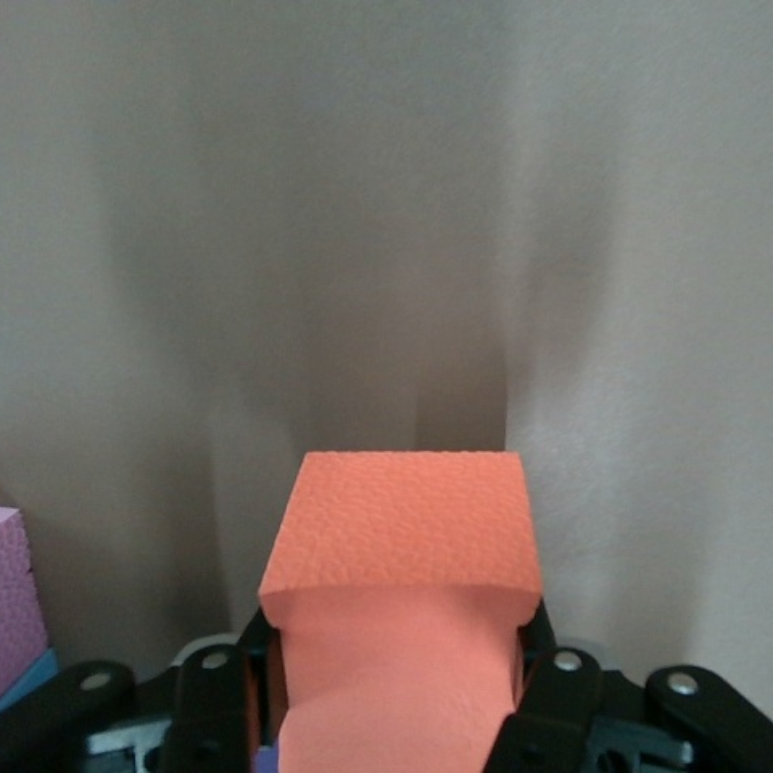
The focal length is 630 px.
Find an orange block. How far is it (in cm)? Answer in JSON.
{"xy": [400, 588], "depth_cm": 12.4}
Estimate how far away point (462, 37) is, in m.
0.162
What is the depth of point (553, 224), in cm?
17.6
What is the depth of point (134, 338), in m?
0.194
